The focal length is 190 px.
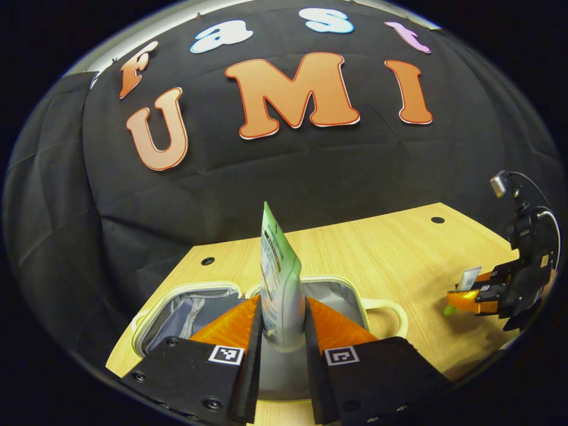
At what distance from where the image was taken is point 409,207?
27.2cm

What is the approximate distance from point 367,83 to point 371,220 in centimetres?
23.2

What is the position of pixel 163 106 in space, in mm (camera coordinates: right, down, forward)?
(-158, -160, 172)

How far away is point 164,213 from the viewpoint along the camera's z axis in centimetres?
25.3

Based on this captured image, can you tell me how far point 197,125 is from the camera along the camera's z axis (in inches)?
7.55

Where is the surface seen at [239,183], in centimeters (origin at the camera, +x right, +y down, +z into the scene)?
(-5.6, -4.3, 23.4)

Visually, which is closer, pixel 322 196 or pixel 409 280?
pixel 409 280

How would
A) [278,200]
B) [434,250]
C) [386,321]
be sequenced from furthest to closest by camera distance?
[278,200]
[434,250]
[386,321]

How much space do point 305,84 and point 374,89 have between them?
3.86 inches

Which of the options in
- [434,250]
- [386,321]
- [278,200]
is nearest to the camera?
[386,321]

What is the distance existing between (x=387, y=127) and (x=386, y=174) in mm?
77

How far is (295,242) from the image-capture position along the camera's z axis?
25.6 centimetres

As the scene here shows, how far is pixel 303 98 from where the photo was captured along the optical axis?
0.588 feet

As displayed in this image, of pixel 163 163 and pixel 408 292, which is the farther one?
pixel 163 163

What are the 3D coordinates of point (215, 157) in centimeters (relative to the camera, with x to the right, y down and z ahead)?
(-8.4, -7.9, 21.4)

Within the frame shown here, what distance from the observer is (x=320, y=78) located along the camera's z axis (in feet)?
0.551

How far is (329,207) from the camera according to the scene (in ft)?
0.856

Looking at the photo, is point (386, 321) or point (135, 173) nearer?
point (386, 321)

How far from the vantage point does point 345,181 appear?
0.240 m

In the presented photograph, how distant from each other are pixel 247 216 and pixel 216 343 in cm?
20.5

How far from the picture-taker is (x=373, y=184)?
24.4 cm

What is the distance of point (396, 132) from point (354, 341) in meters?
0.272

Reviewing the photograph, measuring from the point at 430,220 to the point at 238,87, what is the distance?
332 millimetres
